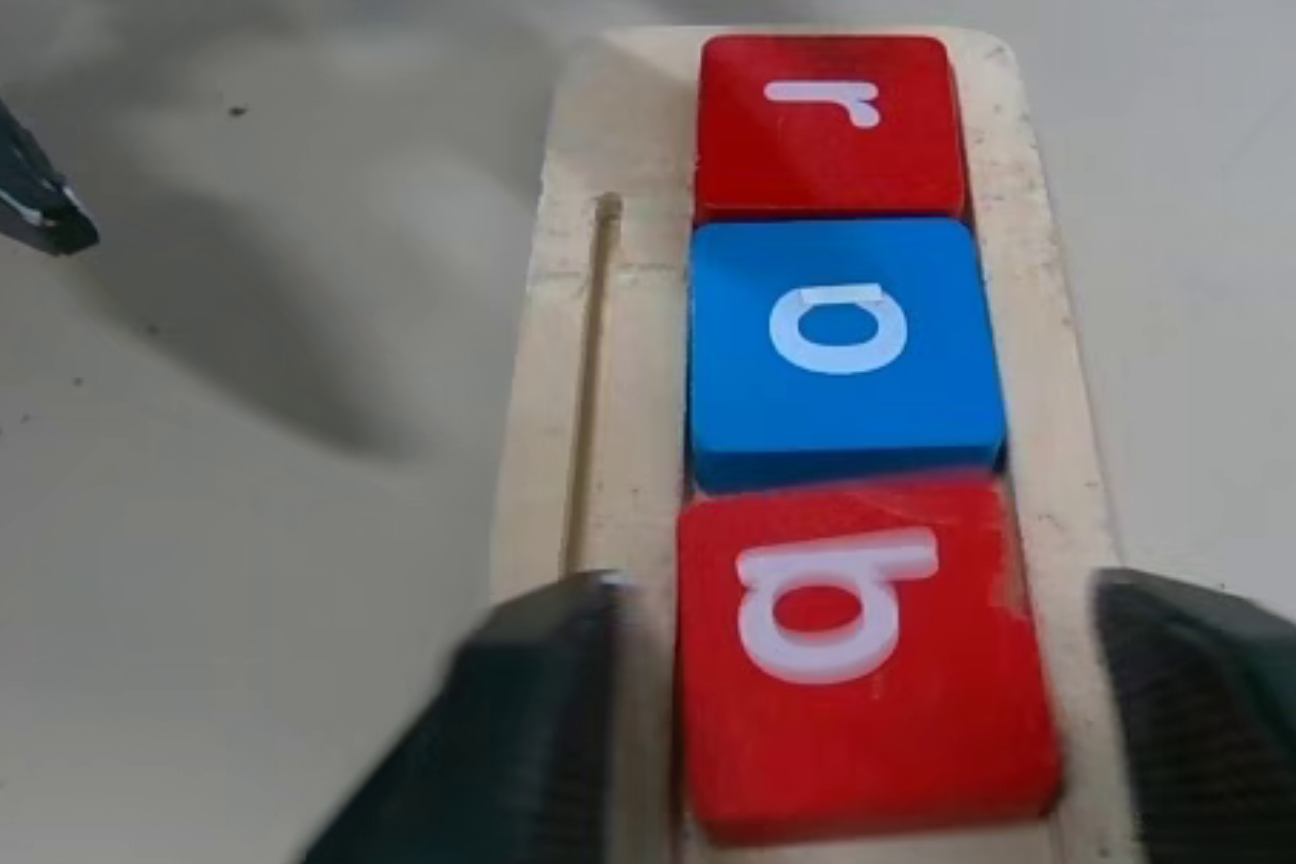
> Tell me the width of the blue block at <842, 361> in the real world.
A gripper closing on the blue block at <842, 361> needs an opening of about 3.0 cm.
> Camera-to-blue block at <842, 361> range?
Judging by eye, the blue block at <842, 361> is 11.4 cm from the camera.
